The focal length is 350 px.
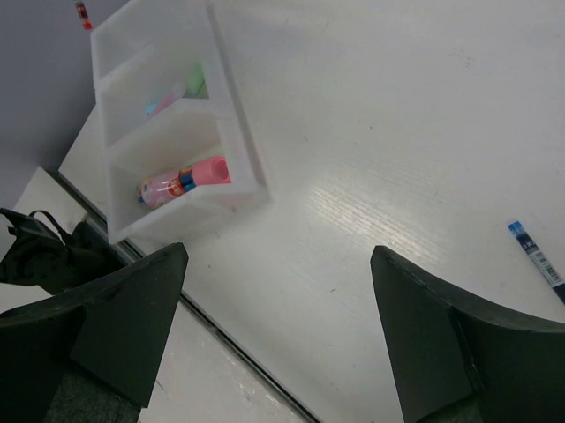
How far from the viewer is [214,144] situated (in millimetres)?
464

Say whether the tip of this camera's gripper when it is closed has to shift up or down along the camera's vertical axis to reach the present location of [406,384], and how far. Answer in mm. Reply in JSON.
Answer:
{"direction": "down", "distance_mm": 35}

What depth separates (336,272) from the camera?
355 mm

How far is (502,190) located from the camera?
1.007ft

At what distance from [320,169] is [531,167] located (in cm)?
19.9

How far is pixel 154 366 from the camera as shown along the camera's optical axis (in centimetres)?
11.8

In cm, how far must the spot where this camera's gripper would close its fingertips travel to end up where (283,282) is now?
23.7

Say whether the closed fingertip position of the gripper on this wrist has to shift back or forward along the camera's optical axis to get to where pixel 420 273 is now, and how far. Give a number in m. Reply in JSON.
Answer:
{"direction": "back", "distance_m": 0.041}

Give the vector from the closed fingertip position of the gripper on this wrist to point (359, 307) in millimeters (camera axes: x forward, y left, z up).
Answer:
(187, -73, -76)

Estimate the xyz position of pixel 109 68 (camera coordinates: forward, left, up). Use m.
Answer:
(0.520, 0.275, 0.214)

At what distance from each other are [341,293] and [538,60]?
0.29 m

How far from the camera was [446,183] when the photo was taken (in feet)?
1.08

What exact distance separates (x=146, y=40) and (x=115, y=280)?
57.9 centimetres

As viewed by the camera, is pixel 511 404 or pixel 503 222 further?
pixel 503 222

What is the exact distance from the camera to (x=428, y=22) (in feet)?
1.24

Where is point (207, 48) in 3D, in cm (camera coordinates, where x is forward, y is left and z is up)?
(47.0, 11.3, 22.0)

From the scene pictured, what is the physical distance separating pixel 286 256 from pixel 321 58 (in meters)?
0.25

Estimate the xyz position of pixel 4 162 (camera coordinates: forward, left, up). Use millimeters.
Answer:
(599, 499, 81)

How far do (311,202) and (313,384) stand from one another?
0.19 metres

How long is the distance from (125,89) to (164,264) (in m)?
0.45

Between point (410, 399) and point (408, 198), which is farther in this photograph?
point (408, 198)

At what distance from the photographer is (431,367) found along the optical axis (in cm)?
8.6

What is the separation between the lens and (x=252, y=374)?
366 mm

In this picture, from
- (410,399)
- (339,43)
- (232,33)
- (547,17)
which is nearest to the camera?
(410,399)

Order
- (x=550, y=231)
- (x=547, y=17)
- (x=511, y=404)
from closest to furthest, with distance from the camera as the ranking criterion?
(x=511, y=404) → (x=550, y=231) → (x=547, y=17)

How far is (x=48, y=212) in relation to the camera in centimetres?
55.4

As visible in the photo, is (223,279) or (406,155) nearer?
(406,155)
